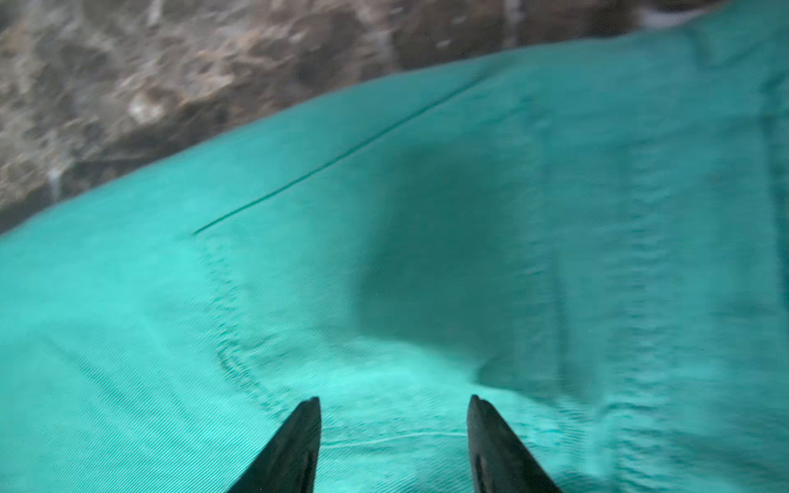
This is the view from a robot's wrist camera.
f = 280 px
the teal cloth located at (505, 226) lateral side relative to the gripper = Right.
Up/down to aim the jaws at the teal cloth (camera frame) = Up.
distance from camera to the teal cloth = 11 cm.
